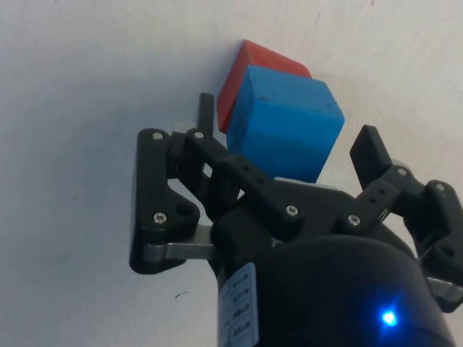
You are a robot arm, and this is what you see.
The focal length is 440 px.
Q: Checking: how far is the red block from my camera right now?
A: About 27.7 cm.
